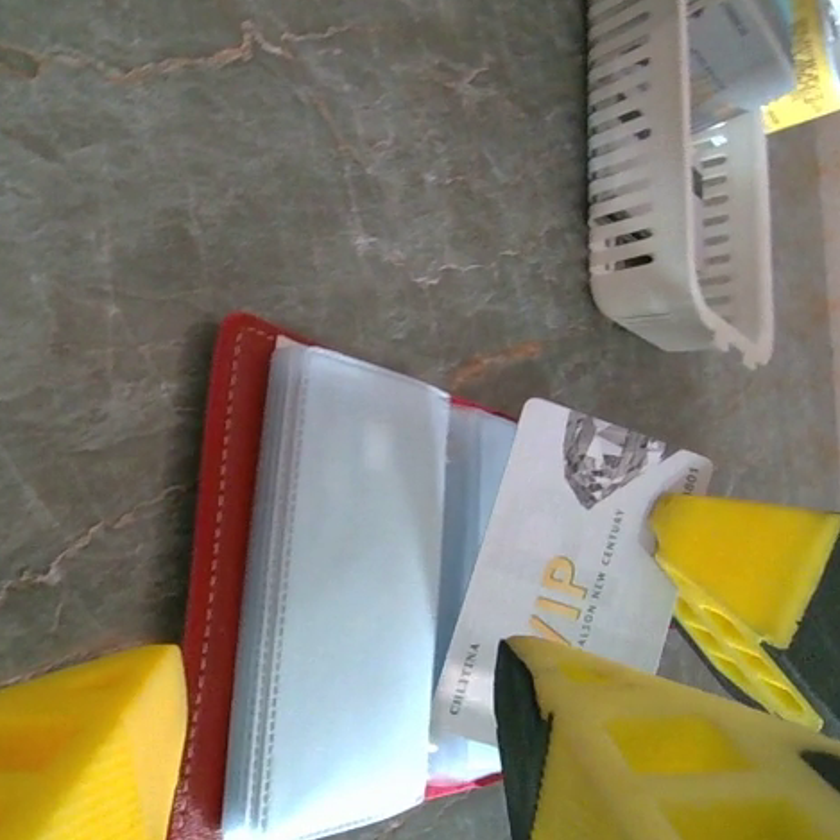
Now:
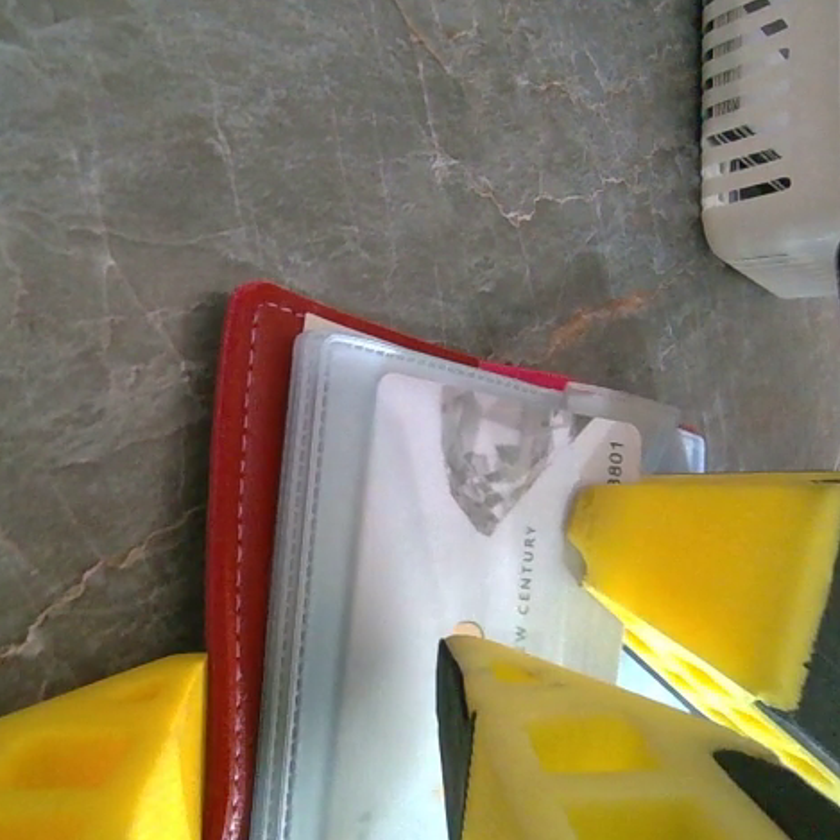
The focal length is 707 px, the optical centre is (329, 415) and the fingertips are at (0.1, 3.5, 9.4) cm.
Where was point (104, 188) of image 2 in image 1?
[112, 259]
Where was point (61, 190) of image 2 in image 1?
[83, 260]
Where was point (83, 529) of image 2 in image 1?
[90, 496]
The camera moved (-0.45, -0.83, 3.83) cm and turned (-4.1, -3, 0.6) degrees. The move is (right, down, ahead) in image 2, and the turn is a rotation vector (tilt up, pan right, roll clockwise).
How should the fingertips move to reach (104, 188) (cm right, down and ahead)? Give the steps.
Match in image 1: (112, 259)
Lens distortion: small
Corrected for the turn = (112, 259) rotated by (4.1, 3, -0.6) degrees = (146, 210)
Disparity in x = 146 - 104 = 42 px
Pixels from centre = 146 - 329 = -183 px
Depth = (focal length * move right - pixels from centre * move ahead) / disparity = (707 * (-0.45) - (-183) * 3.83) / 42 = (-318.15 - (-700.89)) / 42 = 382.74 / 42 = 9.1 cm
Right of the camera = (x - centre x) * depth / focal length = (104 - 329) * 9.1 / 707 = -2.9 cm
Down from the camera = (y - centre y) * depth / focal length = (188 - 415) * 9.1 / 707 = -2.9 cm
From the fingertips = (right, down, depth) - fingertips = (-2.9, -2.9, 9.1) - (0.1, 3.5, 9.4) = (-3.0, -6.4, -0.3) cm
Would closing now pinch that exact spot? no
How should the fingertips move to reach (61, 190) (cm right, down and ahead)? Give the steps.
Match in image 1: (83, 260)
Lens distortion: small
Corrected for the turn = (83, 260) rotated by (4.1, 3, -0.6) degrees = (118, 212)
Disparity in x = 118 - 61 = 57 px
Pixels from centre = 118 - 329 = -211 px
Depth = (focal length * move right - pixels from centre * move ahead) / disparity = (707 * (-0.45) - (-211) * 3.83) / 57 = (-318.15 - (-808.13)) / 57 = 489.98 / 57 = 8.6 cm
Right of the camera = (x - centre x) * depth / focal length = (61 - 329) * 8.6 / 707 = -3.3 cm
Down from the camera = (y - centre y) * depth / focal length = (190 - 415) * 8.6 / 707 = -2.7 cm
From the fingertips = (right, down, depth) - fingertips = (-3.3, -2.7, 8.6) - (0.1, 3.5, 9.4) = (-3.4, -6.2, -0.8) cm
Would closing now pinch that exact spot? no
